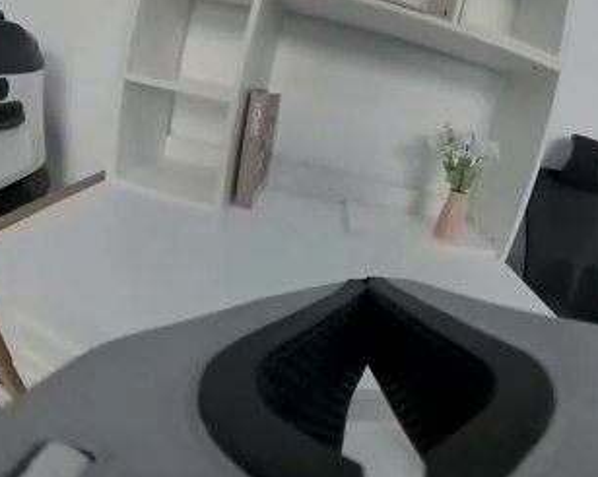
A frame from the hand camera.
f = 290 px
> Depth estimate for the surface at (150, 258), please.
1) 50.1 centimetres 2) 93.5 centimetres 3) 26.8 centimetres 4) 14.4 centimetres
1)
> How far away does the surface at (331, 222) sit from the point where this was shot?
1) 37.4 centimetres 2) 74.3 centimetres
2)
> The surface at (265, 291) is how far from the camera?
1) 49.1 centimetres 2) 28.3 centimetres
1)
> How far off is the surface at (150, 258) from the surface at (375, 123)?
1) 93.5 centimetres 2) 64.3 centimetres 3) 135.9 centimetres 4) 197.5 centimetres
2)
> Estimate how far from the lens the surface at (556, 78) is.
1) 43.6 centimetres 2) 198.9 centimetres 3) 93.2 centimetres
1)
